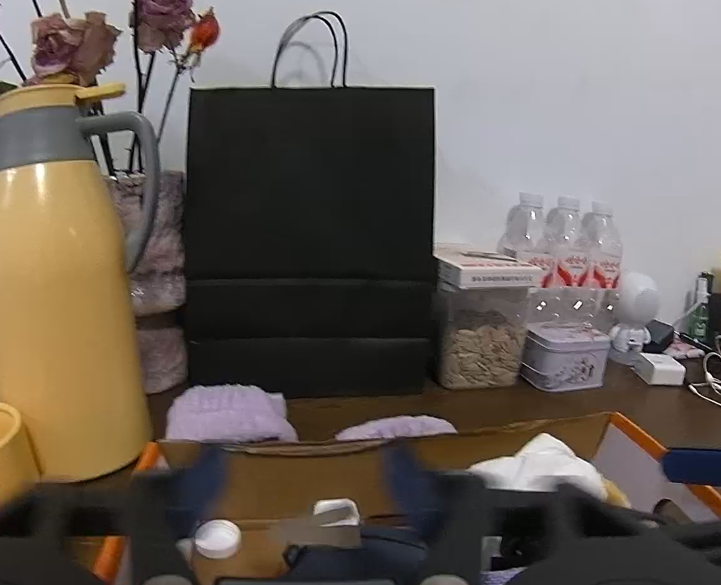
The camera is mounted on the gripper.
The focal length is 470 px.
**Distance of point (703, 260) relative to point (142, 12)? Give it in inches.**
35.8 in

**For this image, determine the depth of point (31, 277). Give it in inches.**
10.7 in

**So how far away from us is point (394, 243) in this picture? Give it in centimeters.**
47.9 cm

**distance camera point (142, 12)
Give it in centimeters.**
32.2 cm

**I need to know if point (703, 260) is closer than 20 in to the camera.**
no

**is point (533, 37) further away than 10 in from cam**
yes

